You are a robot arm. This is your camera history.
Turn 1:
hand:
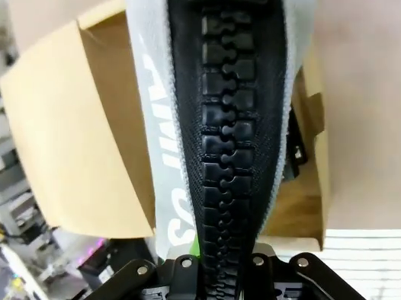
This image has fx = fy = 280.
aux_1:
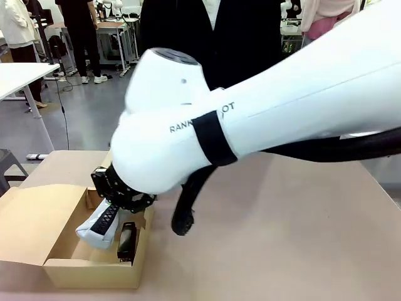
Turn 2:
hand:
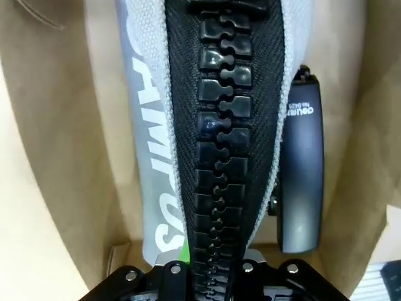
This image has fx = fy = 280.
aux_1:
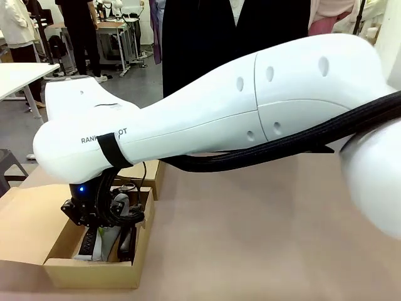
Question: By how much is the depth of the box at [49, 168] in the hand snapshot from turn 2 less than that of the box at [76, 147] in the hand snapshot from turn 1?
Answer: 6.0 inches.

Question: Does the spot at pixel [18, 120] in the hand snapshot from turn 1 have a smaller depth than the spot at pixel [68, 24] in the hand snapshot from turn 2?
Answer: No.

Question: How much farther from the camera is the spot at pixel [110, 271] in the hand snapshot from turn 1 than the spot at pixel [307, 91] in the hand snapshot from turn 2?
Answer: 61.3 inches.

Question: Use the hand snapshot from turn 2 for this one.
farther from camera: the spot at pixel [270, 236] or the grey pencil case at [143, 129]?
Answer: The spot at pixel [270, 236].

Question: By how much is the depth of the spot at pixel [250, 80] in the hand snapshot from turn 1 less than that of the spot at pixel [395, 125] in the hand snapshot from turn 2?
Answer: 2.3 inches.

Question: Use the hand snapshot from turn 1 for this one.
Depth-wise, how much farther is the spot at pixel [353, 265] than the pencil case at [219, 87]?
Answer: 15.5 inches.

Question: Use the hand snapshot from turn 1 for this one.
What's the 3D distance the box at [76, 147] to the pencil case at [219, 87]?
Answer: 10.3 inches.

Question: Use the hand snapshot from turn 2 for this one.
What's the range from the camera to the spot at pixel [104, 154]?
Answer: 8.0 inches.

